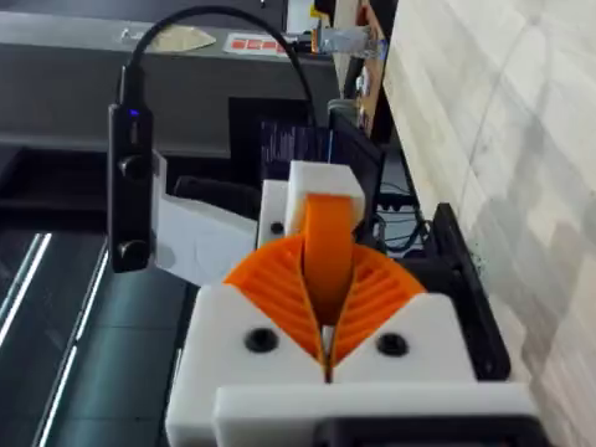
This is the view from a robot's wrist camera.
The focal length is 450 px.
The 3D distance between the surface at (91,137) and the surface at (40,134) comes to 350 millimetres.
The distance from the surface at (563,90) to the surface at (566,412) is 203 millimetres.
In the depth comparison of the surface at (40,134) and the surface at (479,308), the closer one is the surface at (479,308).
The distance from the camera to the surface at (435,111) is 540 millimetres.
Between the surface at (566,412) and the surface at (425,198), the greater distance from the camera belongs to the surface at (425,198).
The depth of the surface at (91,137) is 3337 millimetres.
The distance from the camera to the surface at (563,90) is 287 millimetres.
